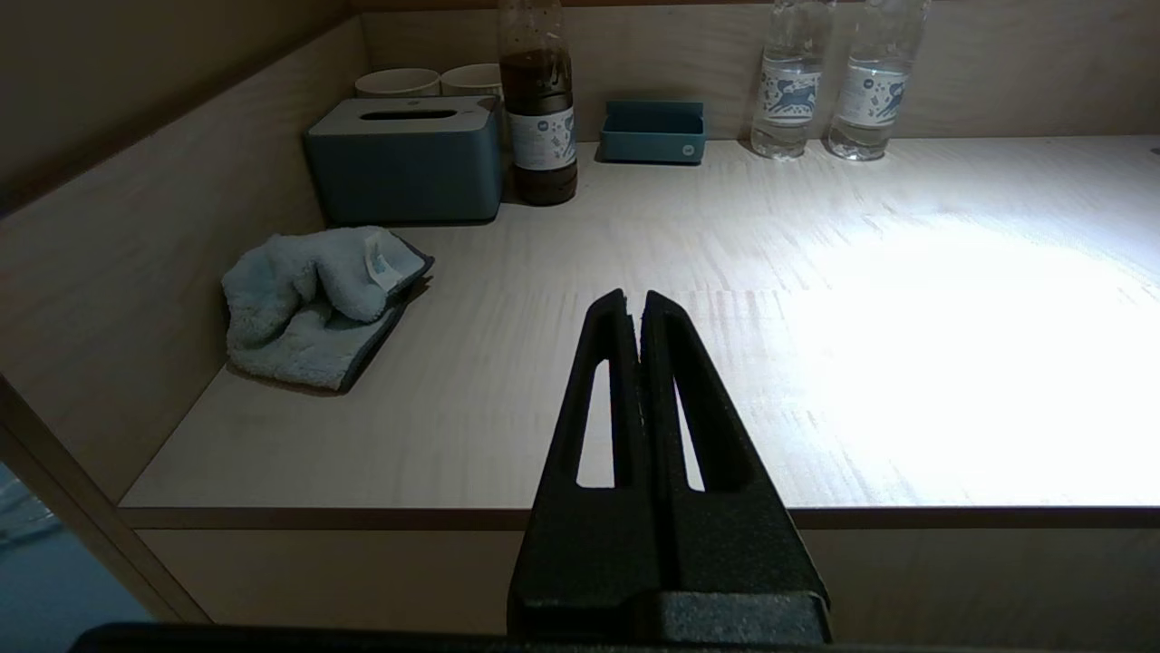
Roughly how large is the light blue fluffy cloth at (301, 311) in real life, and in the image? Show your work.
True size: about 12.2 cm
Edge pixels: (260, 376), (356, 227)
Size in pixels = sqrt((356 - 260)^2 + (376 - 227)^2) = 177 px
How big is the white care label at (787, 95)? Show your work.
True size: about 6.0 cm
Edge pixels: (759, 90), (815, 100)
Size in pixels = sqrt((815 - 759)^2 + (100 - 90)^2) = 57 px
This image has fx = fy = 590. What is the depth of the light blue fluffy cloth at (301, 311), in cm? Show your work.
Distance from the camera = focal length * true size / size in pixels = 590 * 12.2 / 177 = 40.7 cm
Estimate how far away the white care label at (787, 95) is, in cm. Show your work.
Distance from the camera = focal length * true size / size in pixels = 590 * 6.0 / 57 = 62.1 cm
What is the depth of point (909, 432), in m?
0.343
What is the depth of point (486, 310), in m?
0.444
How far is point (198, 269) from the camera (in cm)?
37.5
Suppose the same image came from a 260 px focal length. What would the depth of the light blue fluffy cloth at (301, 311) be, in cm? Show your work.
Distance from the camera = focal length * true size / size in pixels = 260 * 12.2 / 177 = 17.9 cm
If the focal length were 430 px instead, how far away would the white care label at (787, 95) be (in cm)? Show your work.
Distance from the camera = focal length * true size / size in pixels = 430 * 6.0 / 57 = 45.3 cm
